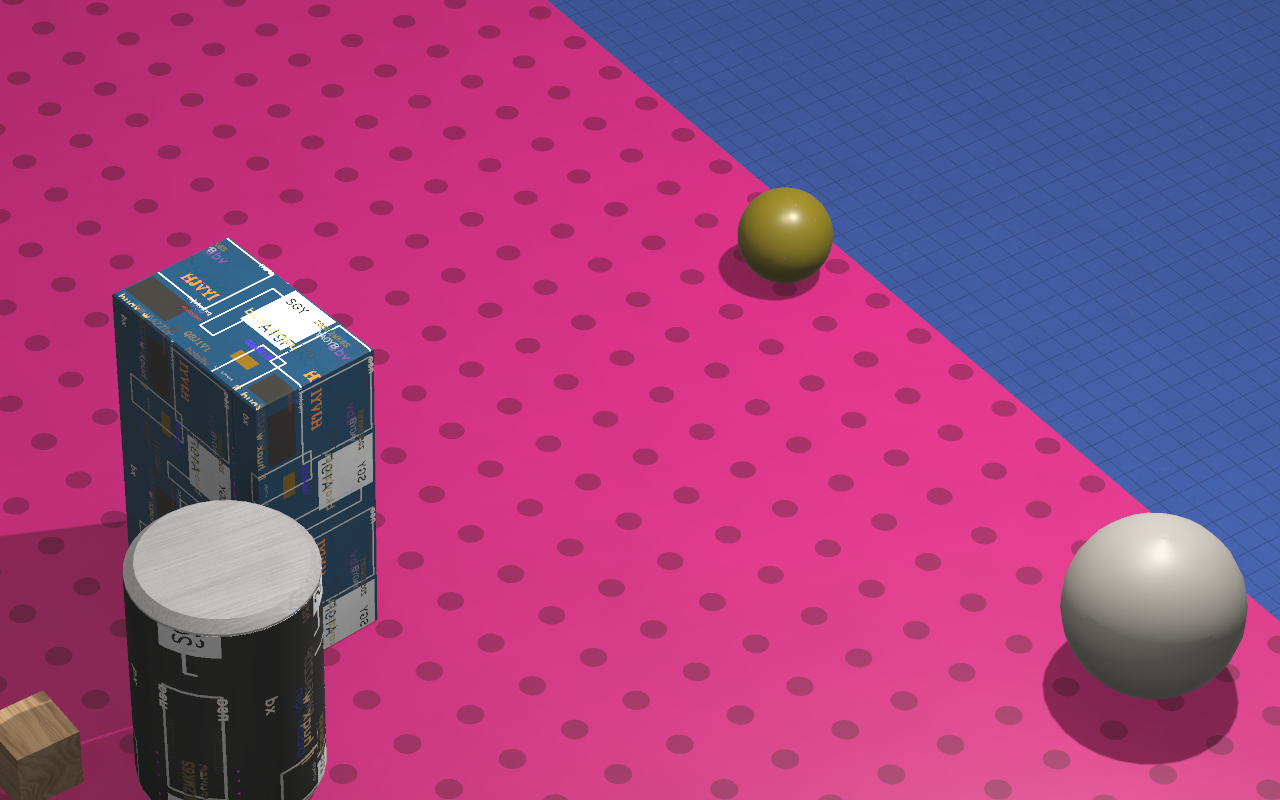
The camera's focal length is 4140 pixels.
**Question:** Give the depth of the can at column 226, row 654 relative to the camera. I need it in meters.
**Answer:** approximately 1.52 m

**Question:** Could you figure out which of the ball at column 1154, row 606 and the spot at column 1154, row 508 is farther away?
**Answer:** the spot at column 1154, row 508

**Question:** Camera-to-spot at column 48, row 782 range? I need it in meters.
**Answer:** approximately 1.59 m

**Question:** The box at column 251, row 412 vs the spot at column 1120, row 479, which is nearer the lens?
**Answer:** the box at column 251, row 412

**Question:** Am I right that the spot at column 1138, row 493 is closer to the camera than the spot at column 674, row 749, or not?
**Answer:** no

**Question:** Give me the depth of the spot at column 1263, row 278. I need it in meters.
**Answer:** approximately 2.87 m

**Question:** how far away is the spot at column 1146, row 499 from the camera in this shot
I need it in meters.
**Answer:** approximately 2.69 m

